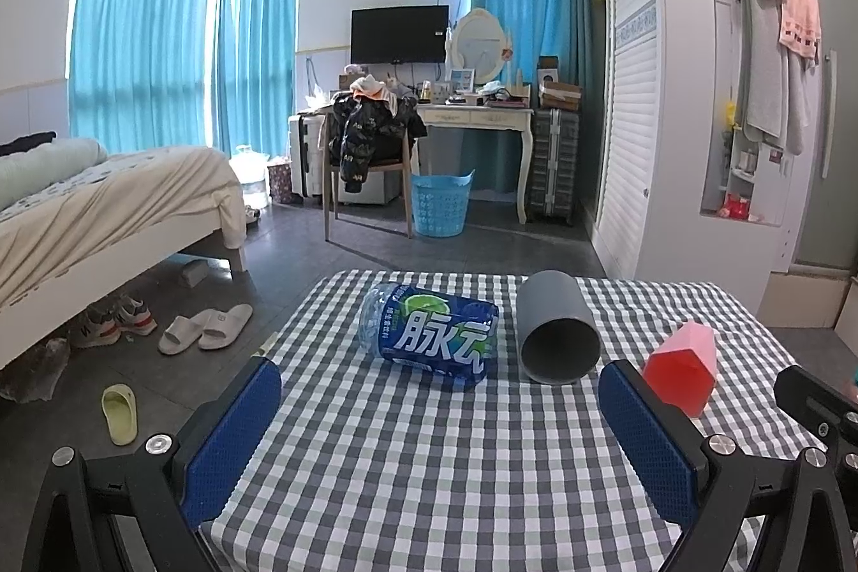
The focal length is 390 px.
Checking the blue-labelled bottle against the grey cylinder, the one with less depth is the blue-labelled bottle.
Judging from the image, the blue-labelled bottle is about 4.4 in long.
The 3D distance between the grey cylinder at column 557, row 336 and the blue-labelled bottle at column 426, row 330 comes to 5.5 in.
